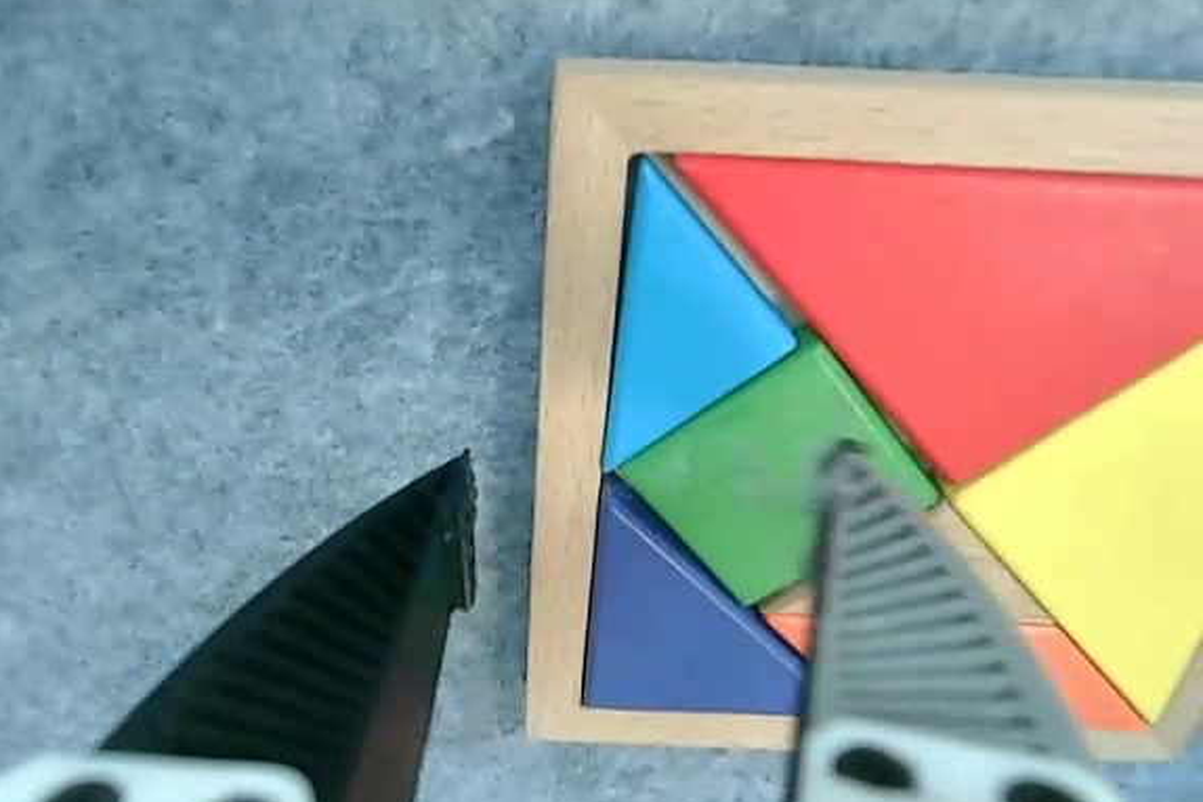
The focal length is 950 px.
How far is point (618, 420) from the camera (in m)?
0.138
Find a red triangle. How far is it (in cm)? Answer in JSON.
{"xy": [989, 301], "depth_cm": 12.7}
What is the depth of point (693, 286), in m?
0.128
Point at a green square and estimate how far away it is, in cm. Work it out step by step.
Pixel: (725, 479)
Endpoints: (691, 549), (875, 410)
Size in pixels = √((875 − 691)² + (549 − 410)²) = 231 px
True size ≈ 3.5 cm
Depth = focal length × true size ÷ size in pixels = 950 × 3.5 ÷ 231 = 14.4 cm
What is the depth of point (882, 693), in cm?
8.2
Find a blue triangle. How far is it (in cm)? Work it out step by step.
Pixel: (695, 332)
Endpoints: (620, 314), (793, 332)
Size in pixels = √((793 − 620)² + (332 − 314)²) = 174 px
True size ≈ 2.4 cm
Depth = focal length × true size ÷ size in pixels = 950 × 2.4 ÷ 174 = 13.1 cm
